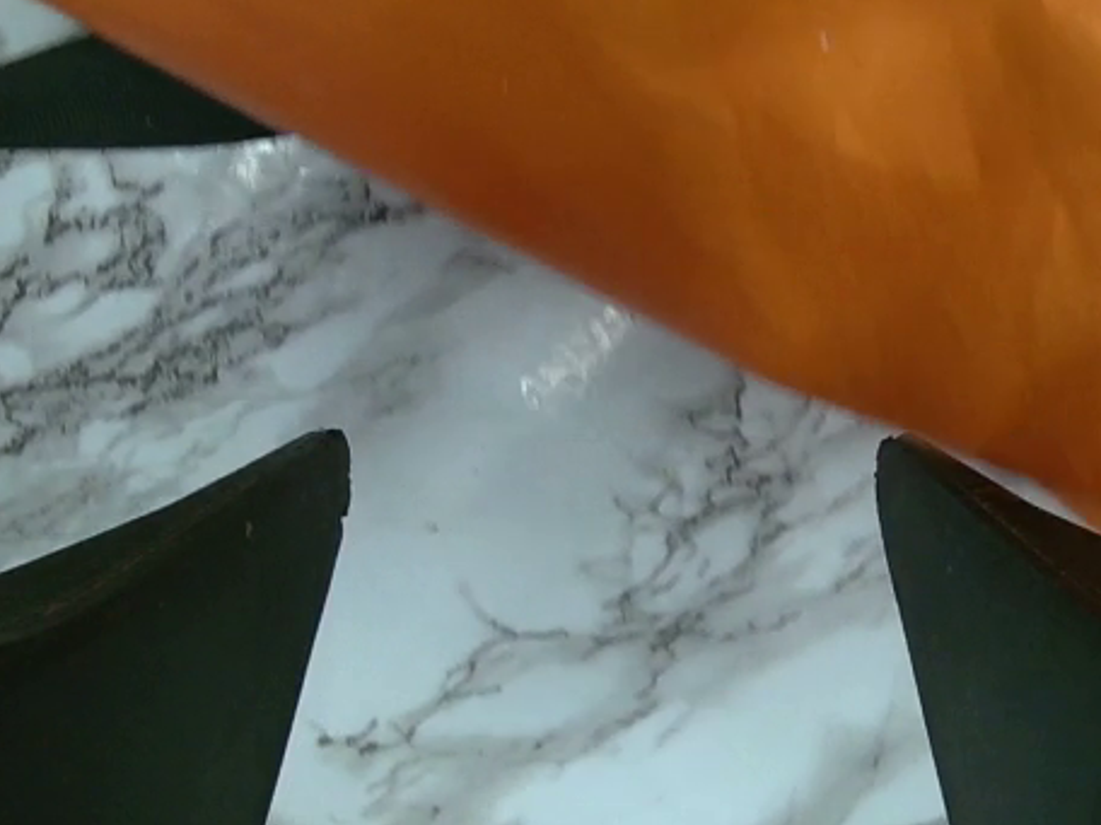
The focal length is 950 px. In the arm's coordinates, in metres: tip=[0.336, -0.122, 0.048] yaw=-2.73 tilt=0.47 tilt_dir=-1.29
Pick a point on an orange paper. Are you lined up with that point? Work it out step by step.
Orange paper: pixel (966, 80)
Spot straight below the gripper: (602, 362)
Offset right in the image ≈ 0.063 m
Offset up in the image ≈ 0.052 m
Image right, in the arm's axes = (cos(yaw), sin(yaw)) = (cos(-2.73), sin(-2.73)) = (-0.916, -0.400)
Image up, in the arm's axes = (-sin(yaw), cos(yaw)) = (0.400, -0.916)
Move = offset right · image right + offset up · image up = 0.063 · (-0.916, -0.400) + 0.052 · (0.400, -0.916) = (-0.037, -0.073) m
Goal = tip + move = (0.336, -0.122) + (-0.037, -0.073) = (0.299, -0.195) m
Length of the move = √((-0.037)² + (-0.073)²) = 0.082 m
Lined up (within 0.02 m)? 0.082 ≥ 0.02, so no
